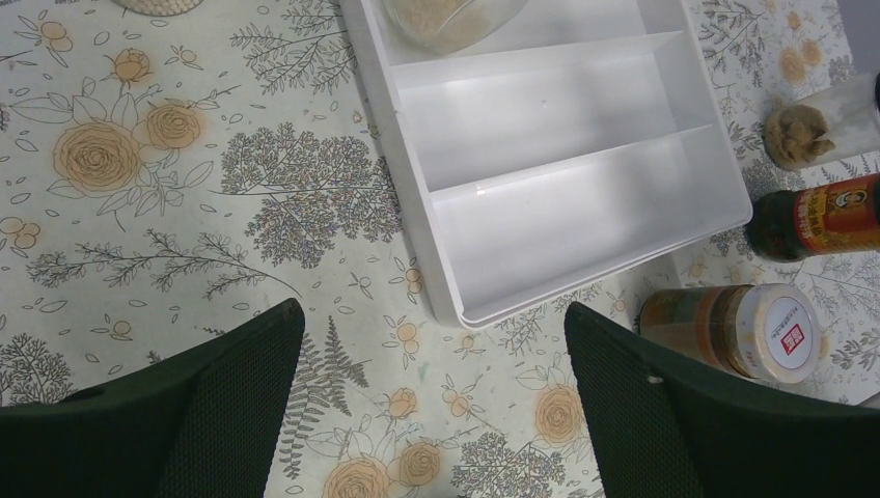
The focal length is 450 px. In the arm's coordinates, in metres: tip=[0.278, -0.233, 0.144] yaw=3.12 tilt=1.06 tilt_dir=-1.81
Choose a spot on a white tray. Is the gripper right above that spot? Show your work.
White tray: at (557, 149)
Spot straight below the gripper: (358, 315)
Gap right in the image: about 0.147 m
Gap up in the image: about 0.126 m
Image right, in the arm's axes = (cos(yaw), sin(yaw)) = (cos(3.12), sin(3.12)) = (-1.000, 0.022)
Image up, in the arm's axes = (-sin(yaw), cos(yaw)) = (-0.022, -1.000)
Move = gap right * image right + gap up * image up = 0.147 * (-1.000, 0.022) + 0.126 * (-0.022, -1.000) = (-0.150, -0.123) m
Goal = tip + move = (0.278, -0.233) + (-0.150, -0.123) = (0.128, -0.356) m
Length of the move = sqrt((-0.150)^2 + (-0.123)^2) = 0.194 m
Lined up (within 0.02 m)? 0.194 >= 0.02, so no
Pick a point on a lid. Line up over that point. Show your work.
Lid: at (777, 322)
Spot straight below the gripper: (358, 315)
Gap right in the image: about 0.235 m
Gap up in the image: about -0.005 m
Image right, in the arm's axes = (cos(yaw), sin(yaw)) = (cos(3.12), sin(3.12)) = (-1.000, 0.022)
Image up, in the arm's axes = (-sin(yaw), cos(yaw)) = (-0.022, -1.000)
Move = gap right * image right + gap up * image up = 0.235 * (-1.000, 0.022) + (-0.005) * (-0.022, -1.000) = (-0.235, 0.010) m
Goal = tip + move = (0.278, -0.233) + (-0.235, 0.010) = (0.043, -0.223) m
Length of the move = sqrt((-0.235)^2 + 0.010^2) = 0.235 m
Lined up before moving (within 0.02 m)? 0.235 >= 0.02, so no
